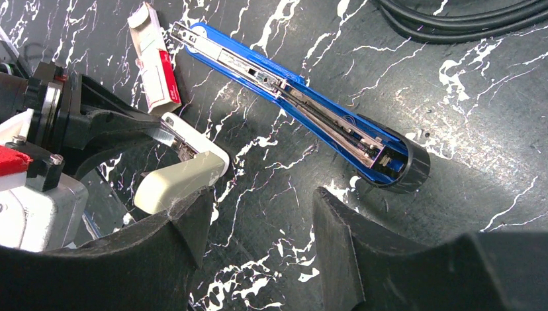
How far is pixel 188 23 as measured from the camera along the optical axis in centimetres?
32.3

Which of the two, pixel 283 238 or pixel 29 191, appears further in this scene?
pixel 283 238

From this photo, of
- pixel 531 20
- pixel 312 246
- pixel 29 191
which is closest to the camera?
pixel 29 191

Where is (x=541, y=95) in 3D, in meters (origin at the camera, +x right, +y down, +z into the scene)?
(0.170, -0.038, 0.181)

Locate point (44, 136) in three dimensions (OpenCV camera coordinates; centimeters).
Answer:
(-14.0, -1.2, 17.3)

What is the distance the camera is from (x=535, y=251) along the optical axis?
3.3 cm

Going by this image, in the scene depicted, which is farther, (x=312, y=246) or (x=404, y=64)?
(x=312, y=246)

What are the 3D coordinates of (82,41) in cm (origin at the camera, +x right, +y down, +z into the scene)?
(-28.4, -16.9, 42.4)

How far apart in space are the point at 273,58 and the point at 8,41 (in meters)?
0.576

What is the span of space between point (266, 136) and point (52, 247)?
0.593 feet

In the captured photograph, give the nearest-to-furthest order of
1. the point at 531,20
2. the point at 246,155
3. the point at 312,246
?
the point at 531,20 < the point at 312,246 < the point at 246,155

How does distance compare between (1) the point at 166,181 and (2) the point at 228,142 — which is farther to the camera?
(2) the point at 228,142

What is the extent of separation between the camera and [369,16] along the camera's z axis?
0.758 feet

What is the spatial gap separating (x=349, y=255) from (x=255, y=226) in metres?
0.215

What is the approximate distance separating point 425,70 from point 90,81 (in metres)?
0.275

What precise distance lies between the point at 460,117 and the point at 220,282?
270 mm

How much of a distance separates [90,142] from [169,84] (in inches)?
4.81

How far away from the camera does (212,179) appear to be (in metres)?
0.269

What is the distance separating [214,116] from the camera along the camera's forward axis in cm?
30.7

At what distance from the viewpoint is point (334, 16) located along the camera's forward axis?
24.5cm

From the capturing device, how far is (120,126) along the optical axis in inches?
9.26

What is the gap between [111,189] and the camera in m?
0.398

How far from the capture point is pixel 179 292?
0.097 meters
